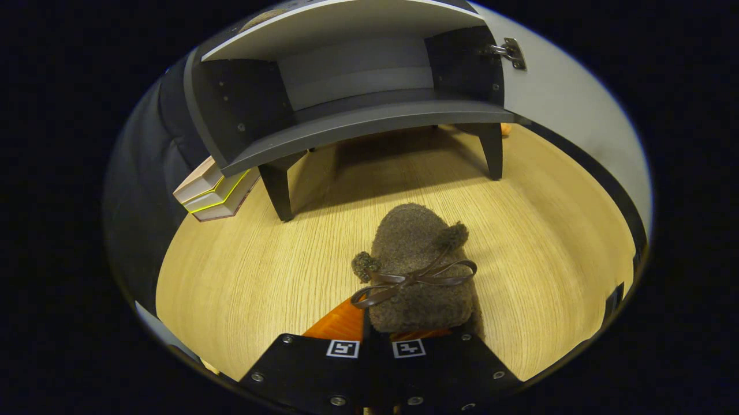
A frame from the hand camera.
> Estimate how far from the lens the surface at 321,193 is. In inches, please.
around 11 in
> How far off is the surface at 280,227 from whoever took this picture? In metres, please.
around 0.25 m
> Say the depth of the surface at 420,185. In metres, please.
around 0.26 m
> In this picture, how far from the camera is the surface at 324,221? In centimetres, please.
around 24 cm
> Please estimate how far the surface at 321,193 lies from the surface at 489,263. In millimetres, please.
around 254 mm
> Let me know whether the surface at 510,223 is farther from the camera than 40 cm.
no
